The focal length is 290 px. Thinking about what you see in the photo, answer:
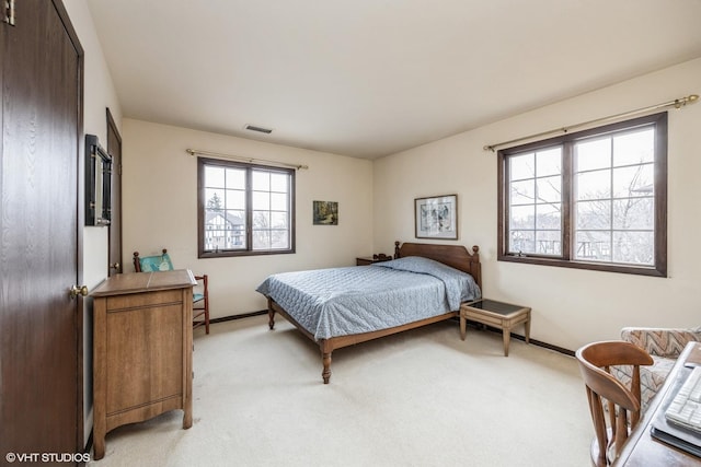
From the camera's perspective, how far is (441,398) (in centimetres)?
219

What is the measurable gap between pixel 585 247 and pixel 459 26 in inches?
97.3

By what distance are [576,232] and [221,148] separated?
4.41 m

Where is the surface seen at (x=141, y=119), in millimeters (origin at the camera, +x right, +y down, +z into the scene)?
(-2529, -1381, 3482)

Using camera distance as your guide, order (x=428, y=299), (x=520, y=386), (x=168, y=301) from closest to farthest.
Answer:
(x=168, y=301) < (x=520, y=386) < (x=428, y=299)

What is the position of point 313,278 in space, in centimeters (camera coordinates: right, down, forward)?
(-45, 55, 349)

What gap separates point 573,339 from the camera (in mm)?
2910

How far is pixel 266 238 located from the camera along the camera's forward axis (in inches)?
175

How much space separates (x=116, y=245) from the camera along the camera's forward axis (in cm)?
298

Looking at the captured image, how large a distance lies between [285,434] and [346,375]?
0.82 metres

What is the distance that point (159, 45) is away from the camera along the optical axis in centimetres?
210

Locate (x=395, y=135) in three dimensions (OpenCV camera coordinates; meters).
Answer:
(0.65, -1.40, 4.09)

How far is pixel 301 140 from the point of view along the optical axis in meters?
4.27

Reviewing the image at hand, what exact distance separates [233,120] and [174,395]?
9.65ft

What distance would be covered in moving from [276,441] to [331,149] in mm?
4020

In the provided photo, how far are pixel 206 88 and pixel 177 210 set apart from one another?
5.63 feet

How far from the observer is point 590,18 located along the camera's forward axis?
182 centimetres

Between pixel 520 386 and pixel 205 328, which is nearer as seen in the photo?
pixel 520 386

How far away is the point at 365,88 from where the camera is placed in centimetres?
272

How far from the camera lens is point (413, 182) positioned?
15.4ft

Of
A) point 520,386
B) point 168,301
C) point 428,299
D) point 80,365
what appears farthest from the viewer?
point 428,299

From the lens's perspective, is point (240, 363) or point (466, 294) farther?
point (466, 294)

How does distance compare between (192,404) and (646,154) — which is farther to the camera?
(646,154)
